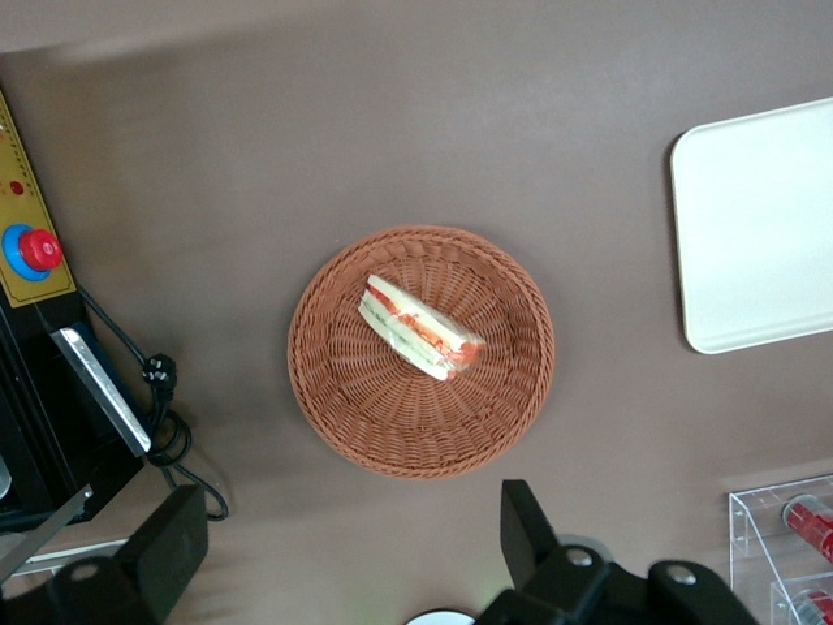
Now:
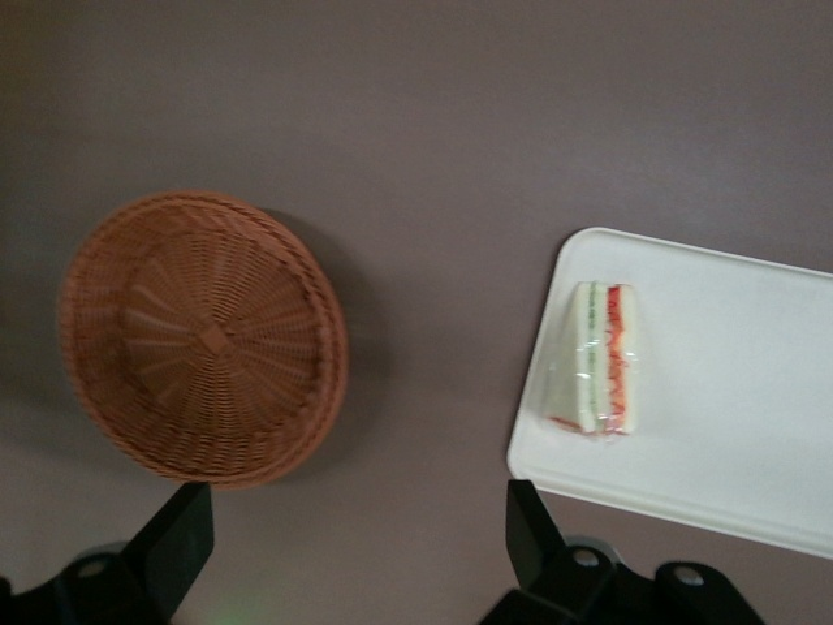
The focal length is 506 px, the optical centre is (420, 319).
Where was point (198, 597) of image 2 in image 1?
[471, 573]
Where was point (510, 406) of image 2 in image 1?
[673, 299]
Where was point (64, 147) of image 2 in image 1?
[226, 250]
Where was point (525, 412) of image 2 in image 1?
[687, 298]
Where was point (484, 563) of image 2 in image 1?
[695, 432]
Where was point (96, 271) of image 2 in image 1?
[310, 335]
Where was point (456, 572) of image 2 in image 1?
[675, 450]
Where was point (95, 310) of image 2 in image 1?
[315, 370]
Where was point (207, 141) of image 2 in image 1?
[350, 192]
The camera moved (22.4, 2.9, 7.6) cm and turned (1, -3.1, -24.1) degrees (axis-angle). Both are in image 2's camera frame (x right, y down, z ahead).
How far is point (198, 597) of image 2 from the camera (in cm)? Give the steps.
In image 1: (471, 573)
Lens distortion: small
With the camera's turn undone = (471, 573) rotated by (-1, 3.1, 24.1) degrees = (387, 589)
Shift in x = 387 - 198 = 189 px
Pixels from centre = 387 - 420 = -33 px
Depth = (focal length × move right - pixels from centre × move ahead) / shift = (506 × 22.4 - (-33) × 7.6) / 189 = (11334.4 - (-250.8)) / 189 = 11585.2 / 189 = 61.3 cm
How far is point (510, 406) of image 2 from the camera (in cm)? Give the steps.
In image 1: (673, 299)
Lens distortion: small
With the camera's turn undone = (673, 299) rotated by (-1, 3.1, 24.1) degrees = (691, 421)
Shift in x = 691 - 510 = 181 px
Pixels from centre = 691 - 420 = 271 px
Depth = (focal length × move right - pixels from centre × move ahead) / shift = (506 × 22.4 - 271 × 7.6) / 181 = (11334.4 - 2059.6) / 181 = 9274.8 / 181 = 51.2 cm
